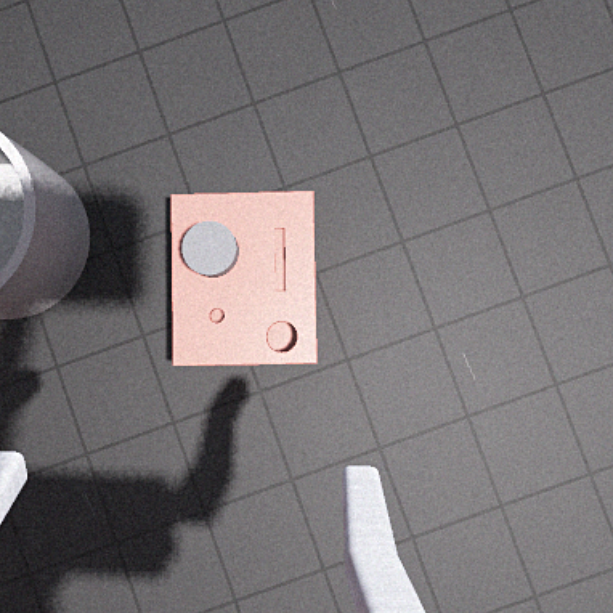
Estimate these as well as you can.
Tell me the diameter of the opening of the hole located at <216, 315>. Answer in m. About 0.007 m.
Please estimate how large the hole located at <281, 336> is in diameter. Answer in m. About 0.014 m.
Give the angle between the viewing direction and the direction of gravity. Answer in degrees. About 3 degrees.
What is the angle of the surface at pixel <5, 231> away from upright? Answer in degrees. About 90 degrees.
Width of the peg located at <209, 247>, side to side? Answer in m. About 0.023 m.
